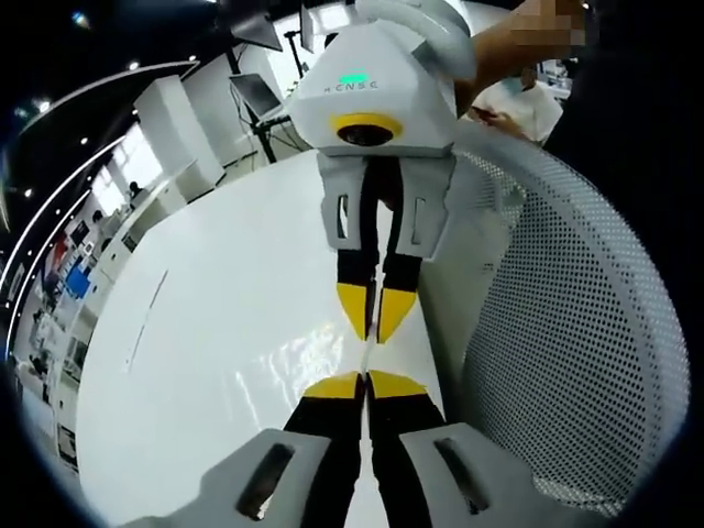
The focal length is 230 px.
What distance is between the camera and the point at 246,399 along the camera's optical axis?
0.694 ft

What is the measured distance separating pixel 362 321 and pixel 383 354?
80 millimetres

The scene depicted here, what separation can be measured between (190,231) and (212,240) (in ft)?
0.63

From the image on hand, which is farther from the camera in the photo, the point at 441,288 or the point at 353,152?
the point at 441,288

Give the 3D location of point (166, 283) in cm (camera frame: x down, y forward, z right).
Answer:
(4.5, 42.5, -46.8)

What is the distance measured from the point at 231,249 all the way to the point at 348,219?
0.38 meters

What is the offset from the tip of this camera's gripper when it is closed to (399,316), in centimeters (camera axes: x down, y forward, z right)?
(-1.6, 2.7, 3.0)

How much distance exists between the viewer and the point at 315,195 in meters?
0.47

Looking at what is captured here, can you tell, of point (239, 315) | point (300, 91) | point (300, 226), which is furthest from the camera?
point (300, 226)

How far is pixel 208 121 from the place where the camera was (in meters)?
3.22

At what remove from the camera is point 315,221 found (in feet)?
1.32

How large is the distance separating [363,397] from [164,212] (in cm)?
321.9

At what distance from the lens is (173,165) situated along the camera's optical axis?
9.543 feet

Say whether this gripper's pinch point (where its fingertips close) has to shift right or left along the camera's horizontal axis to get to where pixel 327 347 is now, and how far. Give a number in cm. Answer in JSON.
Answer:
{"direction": "left", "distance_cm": 3.1}

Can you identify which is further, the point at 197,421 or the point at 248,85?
the point at 248,85

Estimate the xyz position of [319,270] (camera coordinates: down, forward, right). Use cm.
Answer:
(0.7, 31.9, -5.3)

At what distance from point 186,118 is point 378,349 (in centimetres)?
473.4

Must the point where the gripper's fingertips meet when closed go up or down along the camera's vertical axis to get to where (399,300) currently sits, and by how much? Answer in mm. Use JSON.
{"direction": "up", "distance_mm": 27}

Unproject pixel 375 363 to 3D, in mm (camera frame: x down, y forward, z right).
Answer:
(97, 214, 17)

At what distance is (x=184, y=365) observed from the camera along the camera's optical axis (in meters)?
0.26

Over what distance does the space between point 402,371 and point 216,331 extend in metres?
0.27

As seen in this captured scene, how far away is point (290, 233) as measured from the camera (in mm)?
397

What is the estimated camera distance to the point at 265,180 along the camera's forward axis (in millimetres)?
625

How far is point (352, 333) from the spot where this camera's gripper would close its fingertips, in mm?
121

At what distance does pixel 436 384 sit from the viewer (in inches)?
7.19

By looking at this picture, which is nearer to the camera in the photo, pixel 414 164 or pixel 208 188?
pixel 414 164

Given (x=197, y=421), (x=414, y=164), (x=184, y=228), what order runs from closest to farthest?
(x=414, y=164), (x=197, y=421), (x=184, y=228)
